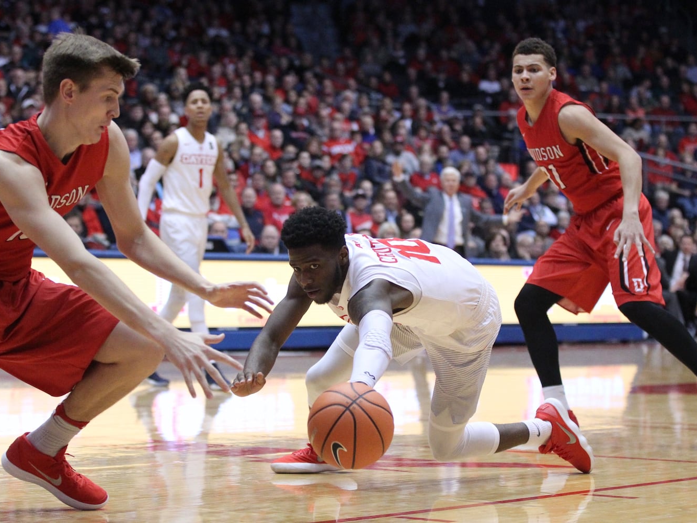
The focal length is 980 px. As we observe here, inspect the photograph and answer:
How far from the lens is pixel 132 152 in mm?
12322

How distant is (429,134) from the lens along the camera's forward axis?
654 inches

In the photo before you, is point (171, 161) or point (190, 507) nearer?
point (190, 507)

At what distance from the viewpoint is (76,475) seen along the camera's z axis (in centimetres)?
358

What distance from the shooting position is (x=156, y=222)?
1140cm

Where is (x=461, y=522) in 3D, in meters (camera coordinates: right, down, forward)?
(0.37, 0.85, 3.19)

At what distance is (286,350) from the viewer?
11591 mm

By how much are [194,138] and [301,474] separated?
4529 mm

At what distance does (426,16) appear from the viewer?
2136cm

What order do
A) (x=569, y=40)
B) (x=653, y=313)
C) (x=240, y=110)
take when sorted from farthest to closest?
(x=569, y=40) > (x=240, y=110) > (x=653, y=313)

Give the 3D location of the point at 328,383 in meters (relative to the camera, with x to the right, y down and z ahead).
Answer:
(-0.09, 0.55, 4.40)

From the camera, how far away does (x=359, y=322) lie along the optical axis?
3.45 metres

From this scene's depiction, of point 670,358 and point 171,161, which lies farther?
point 670,358

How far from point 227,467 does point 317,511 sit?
1.04 meters

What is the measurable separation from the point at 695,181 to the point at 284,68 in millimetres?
7623

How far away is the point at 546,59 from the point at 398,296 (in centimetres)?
221

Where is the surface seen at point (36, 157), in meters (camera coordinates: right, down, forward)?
(-1.08, -0.36, 3.39)

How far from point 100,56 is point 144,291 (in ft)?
22.5

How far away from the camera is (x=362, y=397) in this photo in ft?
10.6

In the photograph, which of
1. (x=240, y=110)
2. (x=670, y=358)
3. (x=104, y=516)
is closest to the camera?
(x=104, y=516)

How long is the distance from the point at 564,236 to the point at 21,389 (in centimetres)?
458

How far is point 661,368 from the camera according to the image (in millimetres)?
10206
